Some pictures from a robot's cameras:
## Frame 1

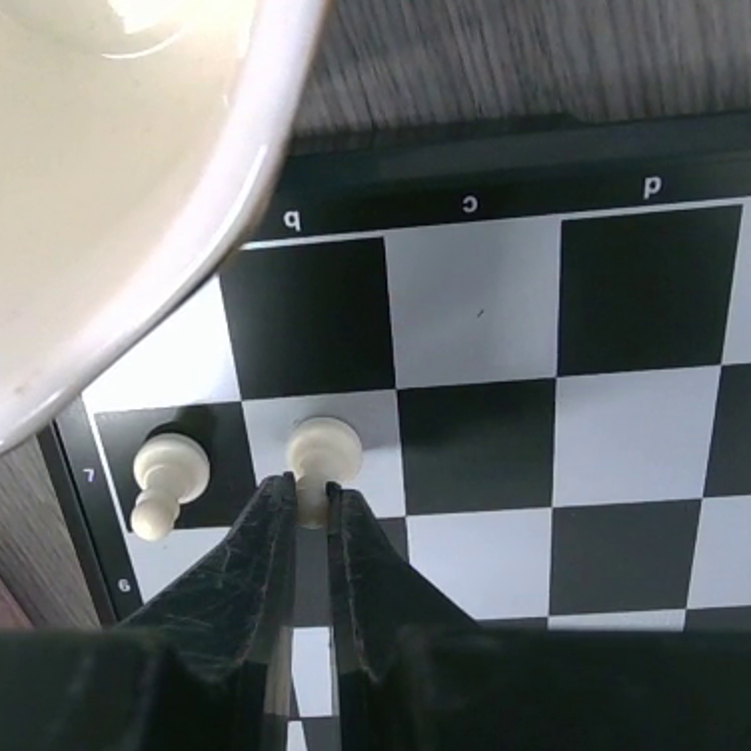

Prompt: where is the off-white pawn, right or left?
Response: left

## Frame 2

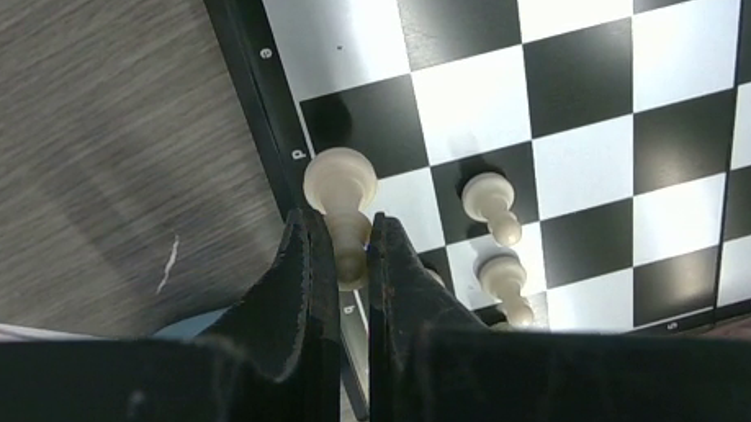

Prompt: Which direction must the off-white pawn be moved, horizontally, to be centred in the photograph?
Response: left

